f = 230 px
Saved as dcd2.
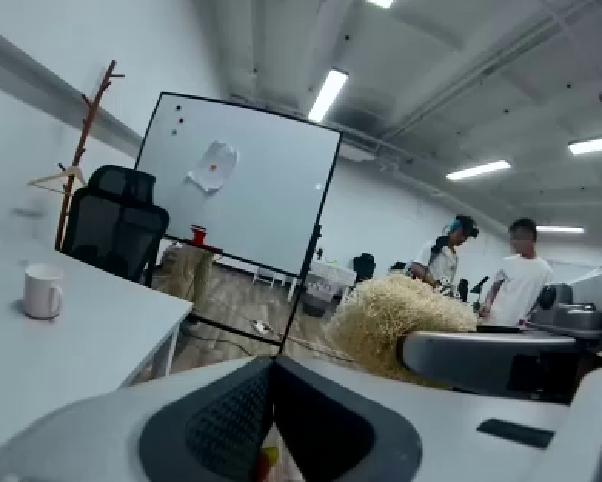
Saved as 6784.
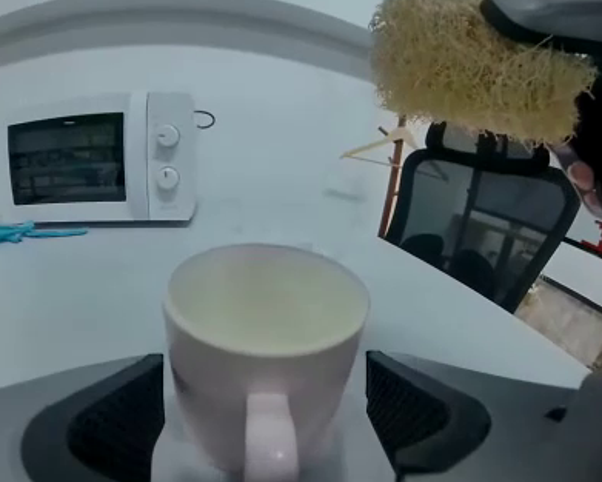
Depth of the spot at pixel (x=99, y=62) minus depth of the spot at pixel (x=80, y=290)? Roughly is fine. 0.3 meters
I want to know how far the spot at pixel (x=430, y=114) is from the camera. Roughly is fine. 0.1 meters
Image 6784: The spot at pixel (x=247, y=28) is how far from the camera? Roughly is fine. 0.7 meters
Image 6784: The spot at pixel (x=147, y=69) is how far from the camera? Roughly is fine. 0.6 meters
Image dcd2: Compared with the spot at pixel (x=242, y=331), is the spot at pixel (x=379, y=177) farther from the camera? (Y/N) Y
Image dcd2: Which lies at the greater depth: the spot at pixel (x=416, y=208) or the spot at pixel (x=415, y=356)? The spot at pixel (x=416, y=208)
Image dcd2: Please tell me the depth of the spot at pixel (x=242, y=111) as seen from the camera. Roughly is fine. 1.2 meters
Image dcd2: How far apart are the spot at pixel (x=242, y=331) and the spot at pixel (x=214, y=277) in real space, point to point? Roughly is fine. 2.1 meters
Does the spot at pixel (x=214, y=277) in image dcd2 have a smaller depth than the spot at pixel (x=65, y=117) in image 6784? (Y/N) N
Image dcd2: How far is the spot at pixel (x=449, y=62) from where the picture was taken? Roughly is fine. 2.0 meters
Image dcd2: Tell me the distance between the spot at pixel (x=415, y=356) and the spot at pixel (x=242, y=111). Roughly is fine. 1.4 meters
